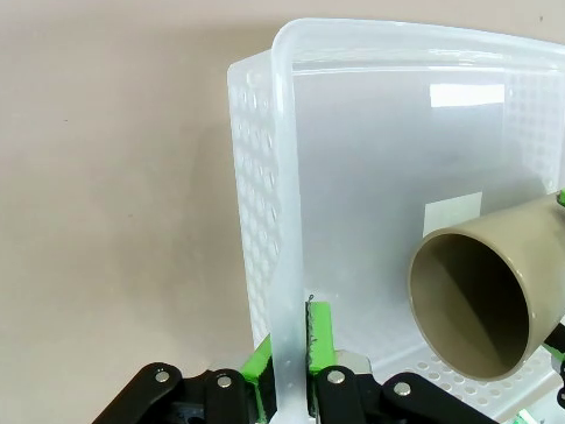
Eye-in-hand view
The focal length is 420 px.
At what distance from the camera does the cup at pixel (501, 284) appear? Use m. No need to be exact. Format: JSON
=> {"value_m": 0.24}
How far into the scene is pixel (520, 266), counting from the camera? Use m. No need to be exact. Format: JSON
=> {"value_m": 0.17}
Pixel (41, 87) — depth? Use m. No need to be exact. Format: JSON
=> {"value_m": 0.16}
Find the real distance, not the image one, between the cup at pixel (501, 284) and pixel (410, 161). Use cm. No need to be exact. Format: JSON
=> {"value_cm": 10}
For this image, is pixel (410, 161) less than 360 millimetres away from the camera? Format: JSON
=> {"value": true}
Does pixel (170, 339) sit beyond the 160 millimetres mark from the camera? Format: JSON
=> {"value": true}
